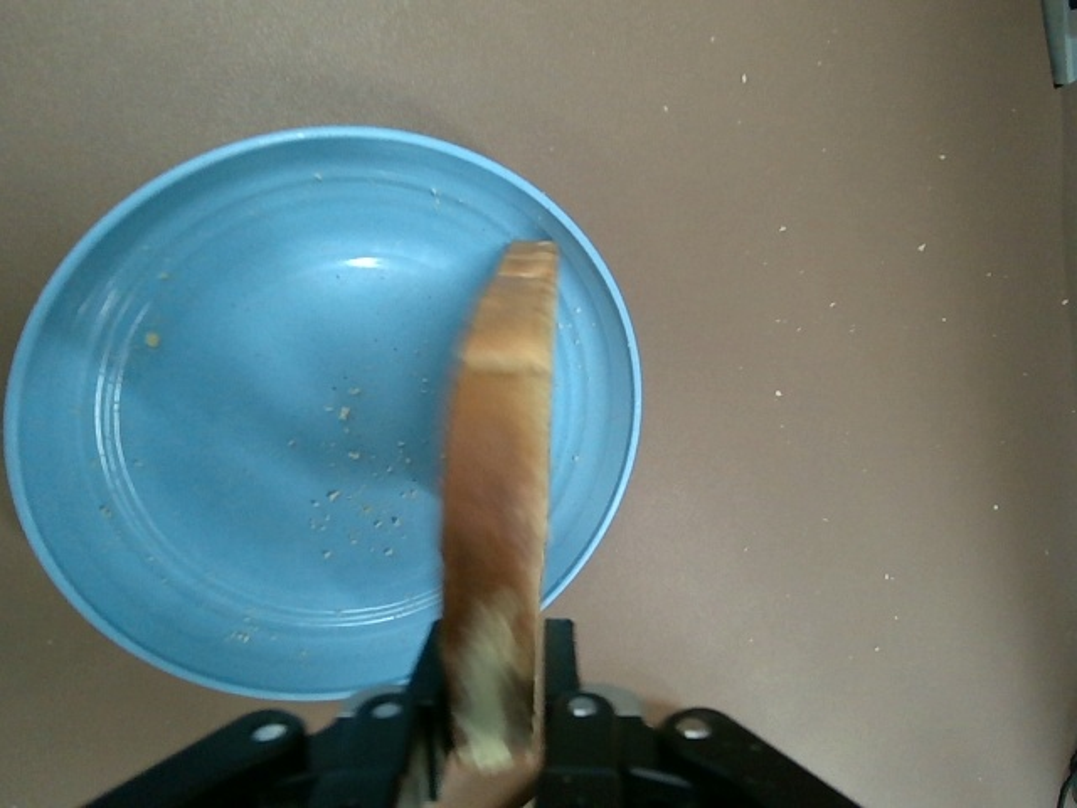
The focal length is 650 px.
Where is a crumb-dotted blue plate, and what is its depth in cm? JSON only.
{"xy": [202, 388], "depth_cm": 20.5}
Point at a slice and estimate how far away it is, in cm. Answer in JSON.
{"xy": [500, 505], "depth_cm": 11.5}
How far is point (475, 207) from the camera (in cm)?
21.7
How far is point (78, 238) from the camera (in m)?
0.187
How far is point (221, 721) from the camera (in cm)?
25.5
